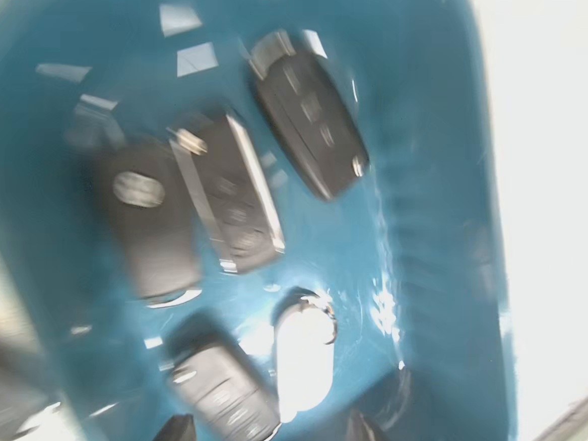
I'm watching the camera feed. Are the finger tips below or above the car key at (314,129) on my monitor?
below
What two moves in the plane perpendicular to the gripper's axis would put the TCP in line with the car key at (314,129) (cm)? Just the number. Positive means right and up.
1.8, 5.8
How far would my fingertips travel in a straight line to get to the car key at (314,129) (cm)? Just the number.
11.1
